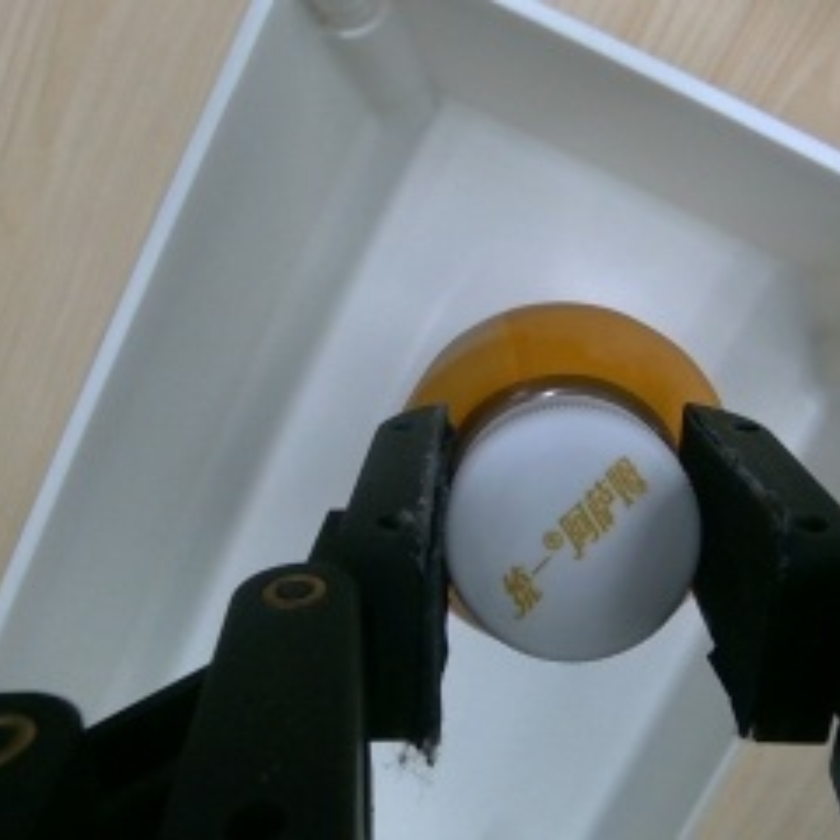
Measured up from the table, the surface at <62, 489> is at 8.0cm.
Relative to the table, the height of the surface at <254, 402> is 0.0cm.
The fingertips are 14.9cm off the table.
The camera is 26.2cm above the table.
